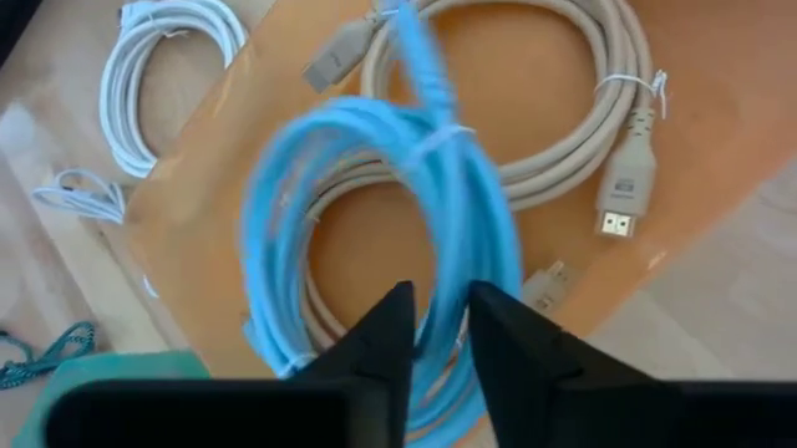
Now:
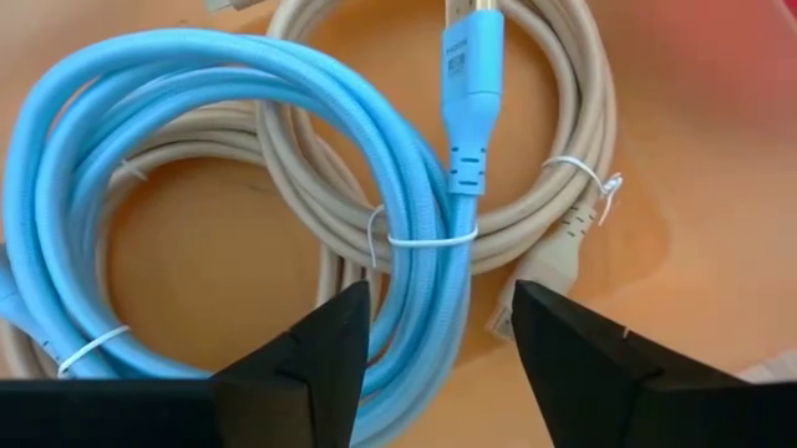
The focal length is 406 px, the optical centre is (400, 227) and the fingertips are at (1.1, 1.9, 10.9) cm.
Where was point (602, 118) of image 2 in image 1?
[627, 33]
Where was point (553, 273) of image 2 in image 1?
[635, 168]
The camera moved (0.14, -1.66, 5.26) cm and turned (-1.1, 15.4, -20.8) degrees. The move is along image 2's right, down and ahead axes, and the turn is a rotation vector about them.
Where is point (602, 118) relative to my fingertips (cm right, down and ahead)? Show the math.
In image 1: (627, 33)
Lens distortion: small
With the camera's turn undone = (627, 33) rotated by (1.1, -15.4, 20.8) degrees = (550, 112)
Parallax in x = 550 - 602 = -52 px
Pixels from centre = 550 - 400 = 150 px
Depth = (focal length * move right - pixels from centre * move ahead) / parallax = (406 * 0.14 - 150 * 5.26) / (-52) = (56.84 - 789) / (-52) = -732.16 / (-52) = 14.1 cm
Right of the camera = (x - centre x) * depth / focal length = (602 - 400) * 14.1 / 406 = 7.0 cm
Down from the camera = (y - centre y) * depth / focal length = (118 - 227) * 14.1 / 406 = -3.8 cm
Offset = (right, down, depth) - fingertips = (7.0, -3.8, 14.1) - (1.1, 1.9, 10.9) = (5.9, -5.7, 3.2) cm
If I closed now, would that point be between the fingertips? no
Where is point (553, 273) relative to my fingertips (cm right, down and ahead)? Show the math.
In image 1: (635, 168)
Lens distortion: small
With the camera's turn undone = (635, 168) rotated by (1.1, -15.4, 20.8) degrees = (514, 227)
Parallax in y = 227 - 273 = -46 px
Pixels from centre = 227 - 227 = 0 px
Depth = (focal length * move down - pixels from centre * move ahead) / parallax = (406 * (-1.66) - 0 * 5.26) / (-46) = (-673.96 - 0) / (-46) = -673.96 / (-46) = 14.7 cm
Right of the camera = (x - centre x) * depth / focal length = (553 - 400) * 14.7 / 406 = 5.5 cm
Down from the camera = (y - centre y) * depth / focal length = (273 - 227) * 14.7 / 406 = 1.7 cm
Offset = (right, down, depth) - fingertips = (5.5, 1.7, 14.7) - (1.1, 1.9, 10.9) = (4.4, -0.2, 3.8) cm
If I closed now, would that point be between the fingertips? no
